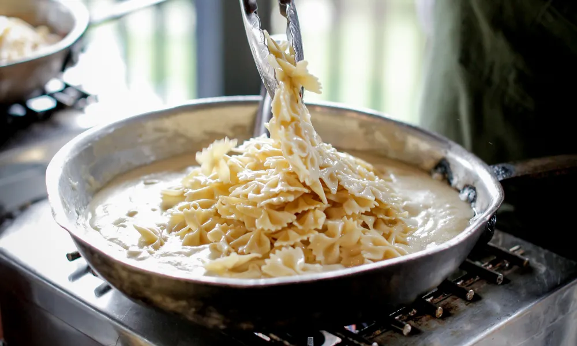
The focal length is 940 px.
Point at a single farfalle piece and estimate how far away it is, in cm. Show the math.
Pixel: (288, 263)
Endpoints: (265, 263), (321, 266)
Apparent span = √((321 - 265)² + (266 - 263)²) = 56 px
Real span ≈ 3.7 cm
Distance = focal length × real span / apparent span = 940 × 3.7 / 56 = 62.1 cm
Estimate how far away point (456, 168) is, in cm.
77.0
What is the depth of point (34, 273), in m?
0.71
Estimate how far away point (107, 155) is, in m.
0.78
